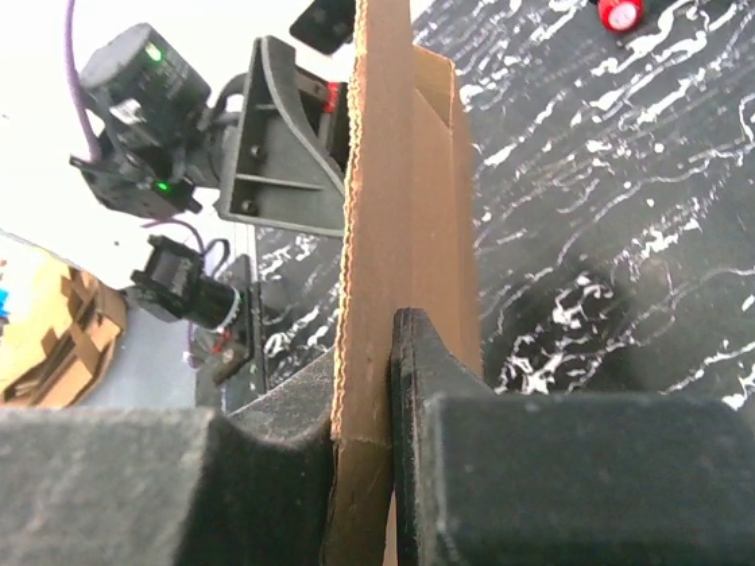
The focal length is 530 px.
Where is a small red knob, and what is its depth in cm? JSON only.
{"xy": [622, 6], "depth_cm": 46.0}
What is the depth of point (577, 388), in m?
0.350
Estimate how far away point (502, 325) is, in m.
0.414
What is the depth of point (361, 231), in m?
0.096
